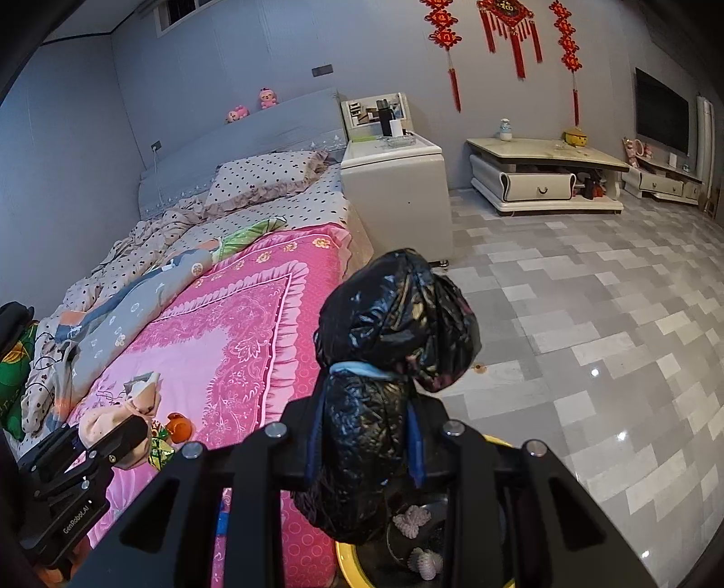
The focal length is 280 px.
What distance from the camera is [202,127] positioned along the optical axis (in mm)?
1839

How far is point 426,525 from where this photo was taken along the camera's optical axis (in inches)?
15.09

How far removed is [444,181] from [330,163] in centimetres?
93.6

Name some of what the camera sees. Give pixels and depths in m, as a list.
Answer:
- tied black trash bag [390, 344]: 0.092 m

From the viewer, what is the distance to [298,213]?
1125mm

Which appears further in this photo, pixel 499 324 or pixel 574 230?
pixel 574 230

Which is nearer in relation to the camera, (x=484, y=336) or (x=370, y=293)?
(x=370, y=293)

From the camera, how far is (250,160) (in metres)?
1.633

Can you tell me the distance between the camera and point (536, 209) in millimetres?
1568

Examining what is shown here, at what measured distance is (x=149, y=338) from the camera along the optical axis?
24.50 inches

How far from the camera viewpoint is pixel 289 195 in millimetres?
1434

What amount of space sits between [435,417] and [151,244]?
6.257ft

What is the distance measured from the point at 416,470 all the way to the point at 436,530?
1.653 feet

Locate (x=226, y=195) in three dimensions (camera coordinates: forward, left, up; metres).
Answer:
(1.534, 0.851, 0.634)

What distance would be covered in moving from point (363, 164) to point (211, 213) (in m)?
1.063

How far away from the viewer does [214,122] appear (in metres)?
1.824

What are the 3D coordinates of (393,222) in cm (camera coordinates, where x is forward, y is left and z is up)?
(122.9, -14.1, 32.6)

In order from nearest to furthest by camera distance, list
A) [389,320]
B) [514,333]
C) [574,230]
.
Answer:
[389,320] → [514,333] → [574,230]
